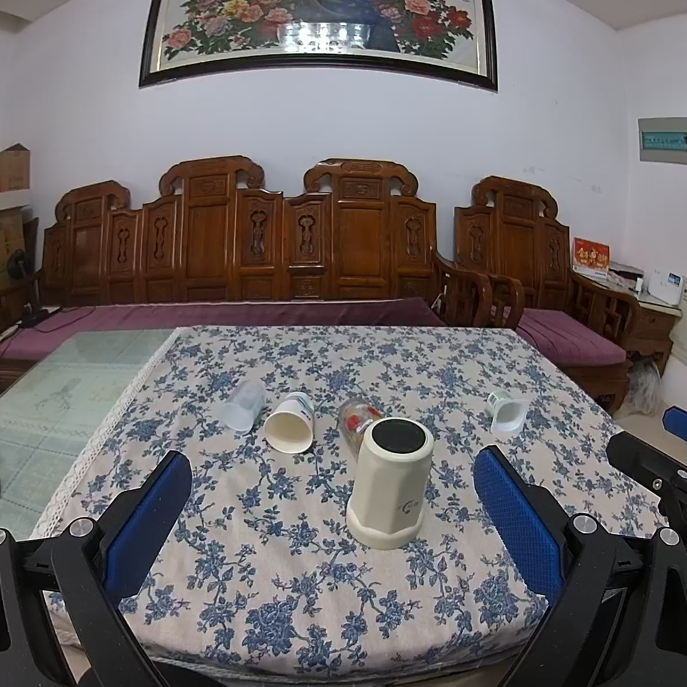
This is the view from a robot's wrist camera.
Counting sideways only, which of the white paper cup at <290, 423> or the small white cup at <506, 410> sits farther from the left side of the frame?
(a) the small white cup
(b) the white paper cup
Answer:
a
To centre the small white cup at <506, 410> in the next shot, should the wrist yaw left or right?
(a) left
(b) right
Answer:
b
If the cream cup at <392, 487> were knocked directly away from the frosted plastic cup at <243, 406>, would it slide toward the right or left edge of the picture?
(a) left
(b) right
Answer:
b
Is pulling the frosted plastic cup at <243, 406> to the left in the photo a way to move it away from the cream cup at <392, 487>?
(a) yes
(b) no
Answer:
a
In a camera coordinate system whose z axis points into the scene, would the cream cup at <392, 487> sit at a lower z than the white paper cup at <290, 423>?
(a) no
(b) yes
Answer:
b
